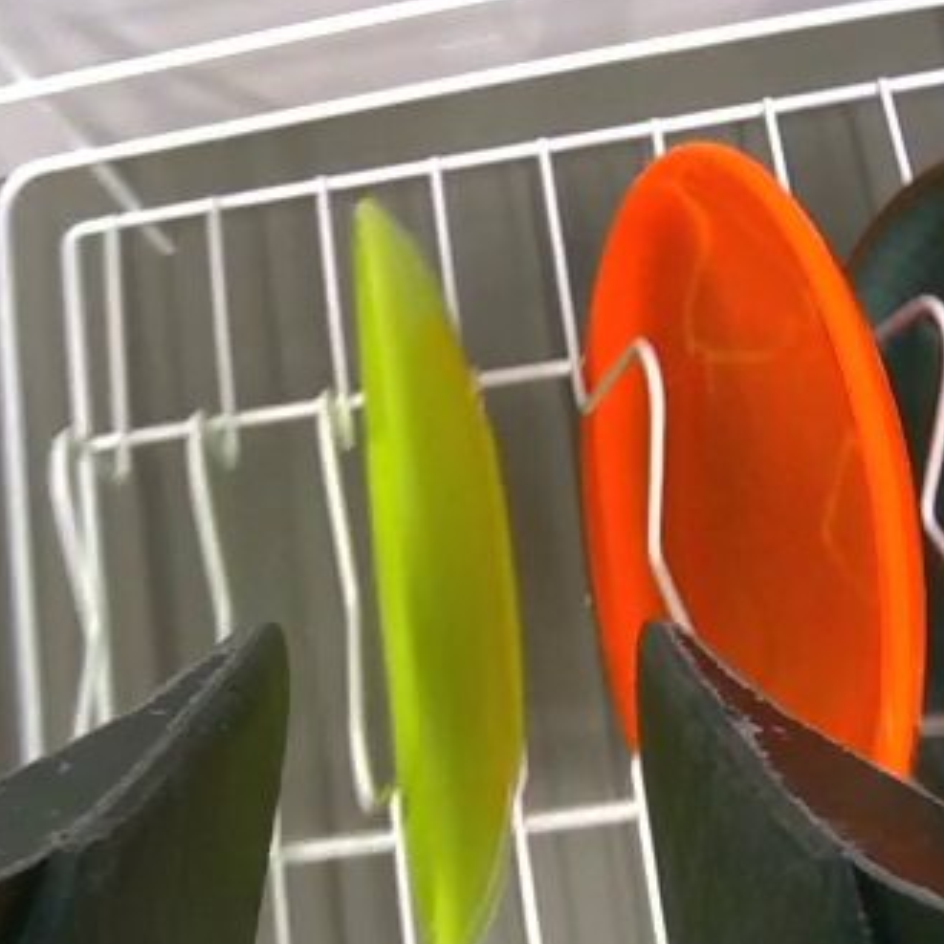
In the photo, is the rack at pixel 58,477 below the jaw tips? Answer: no
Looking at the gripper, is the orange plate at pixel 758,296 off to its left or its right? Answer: right
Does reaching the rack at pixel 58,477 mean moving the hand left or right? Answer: left
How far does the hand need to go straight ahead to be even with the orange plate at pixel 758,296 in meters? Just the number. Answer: 0.070
